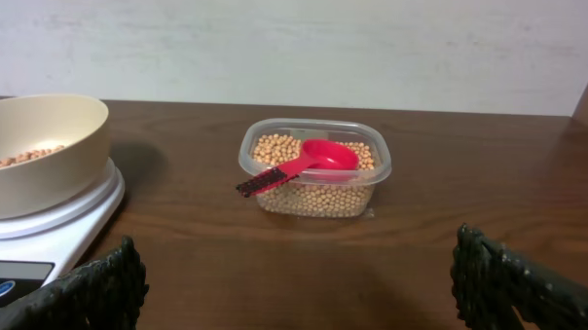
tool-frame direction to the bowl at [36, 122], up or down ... down
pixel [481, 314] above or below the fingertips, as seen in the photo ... below
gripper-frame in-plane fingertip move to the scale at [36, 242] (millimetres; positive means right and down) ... -227, 117
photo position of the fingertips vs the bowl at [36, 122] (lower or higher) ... lower
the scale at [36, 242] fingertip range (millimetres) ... 295
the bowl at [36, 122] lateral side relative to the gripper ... left
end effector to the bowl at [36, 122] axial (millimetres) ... 272
